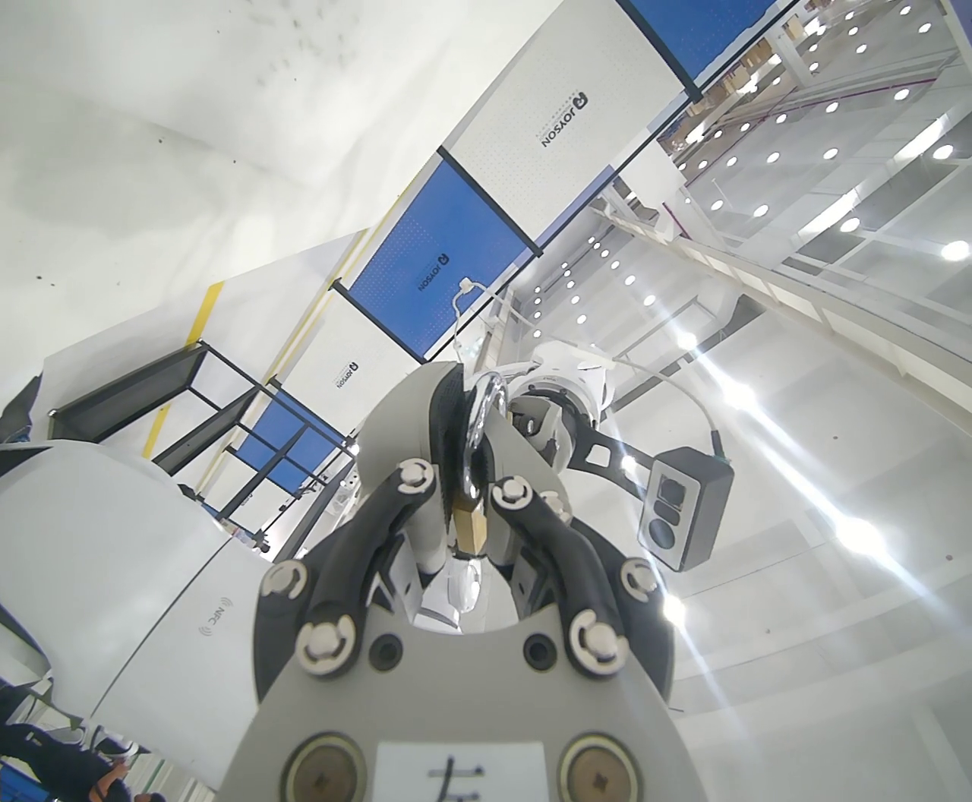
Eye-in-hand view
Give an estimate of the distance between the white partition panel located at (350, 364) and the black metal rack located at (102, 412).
approximately 231.3 centimetres
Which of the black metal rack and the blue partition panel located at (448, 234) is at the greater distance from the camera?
the blue partition panel
